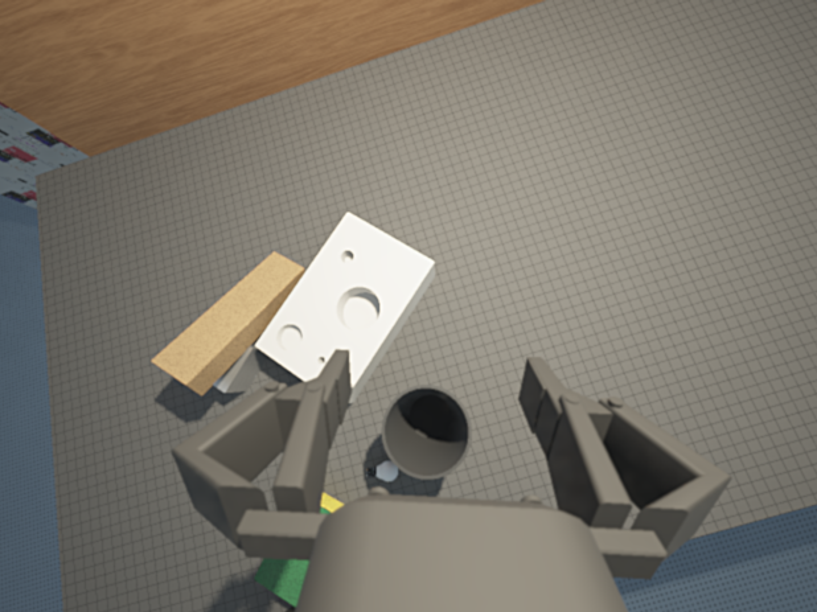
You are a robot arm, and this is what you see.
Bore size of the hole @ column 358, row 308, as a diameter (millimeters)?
54
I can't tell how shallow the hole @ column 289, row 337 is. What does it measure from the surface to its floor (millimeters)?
13
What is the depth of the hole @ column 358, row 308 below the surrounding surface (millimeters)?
29
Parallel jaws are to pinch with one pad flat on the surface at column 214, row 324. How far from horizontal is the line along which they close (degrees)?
66
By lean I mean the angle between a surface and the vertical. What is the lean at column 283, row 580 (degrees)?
90
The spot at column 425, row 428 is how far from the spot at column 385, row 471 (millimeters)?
67
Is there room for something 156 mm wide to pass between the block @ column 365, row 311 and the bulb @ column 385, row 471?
No
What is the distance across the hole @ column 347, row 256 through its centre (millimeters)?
17
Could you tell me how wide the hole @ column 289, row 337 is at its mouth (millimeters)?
32
